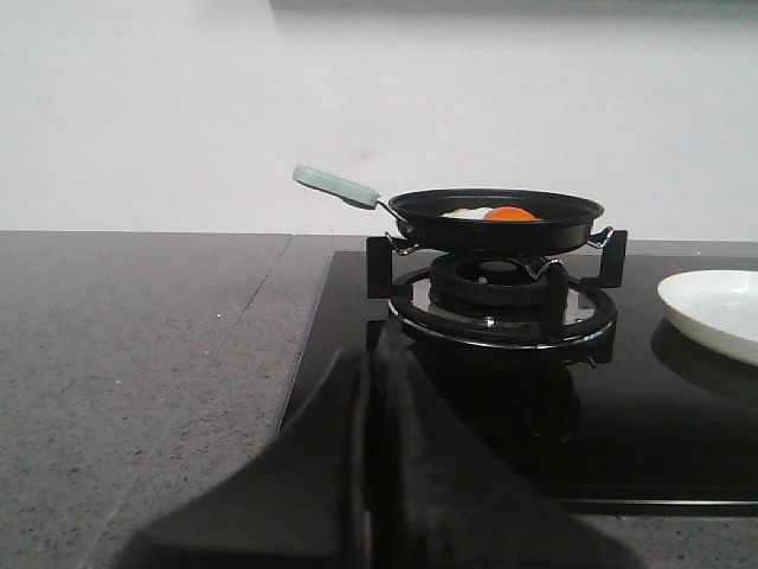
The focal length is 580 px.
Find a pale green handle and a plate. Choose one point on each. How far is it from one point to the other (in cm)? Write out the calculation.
Pale green handle: pixel (357, 195), depth ~ 41.0 cm
Plate: pixel (712, 305), depth ~ 48.0 cm
Offset in the image plane ~ 30.0 cm
Depth offset = 48.0 - 41.0 = 7.0 cm
Distance = sqrt(offset in the image plane**2 + depth offset**2) = sqrt(30.0**2 + 7.0**2) = 30.8 cm
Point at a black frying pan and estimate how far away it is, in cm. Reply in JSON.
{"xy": [561, 230], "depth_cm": 38.6}
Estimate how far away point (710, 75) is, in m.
0.687
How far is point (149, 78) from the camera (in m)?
0.682
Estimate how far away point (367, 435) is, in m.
0.097
